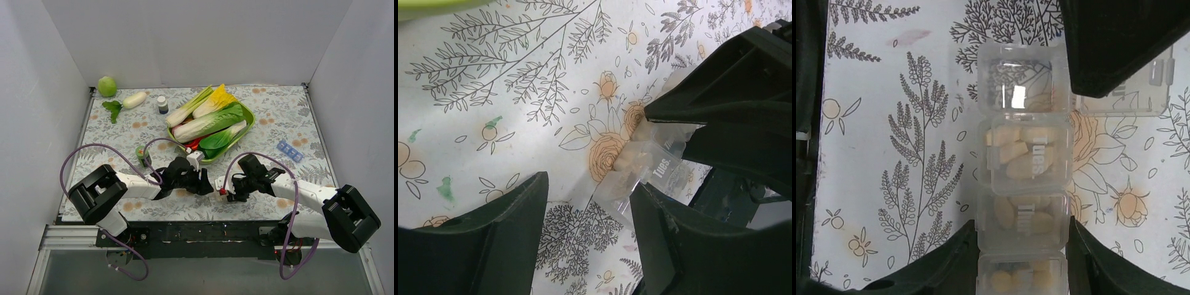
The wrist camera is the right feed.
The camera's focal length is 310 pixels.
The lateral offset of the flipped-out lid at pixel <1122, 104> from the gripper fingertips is 1.9 inches to the right.
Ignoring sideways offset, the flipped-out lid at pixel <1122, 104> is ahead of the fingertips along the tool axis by 1.9 inches.
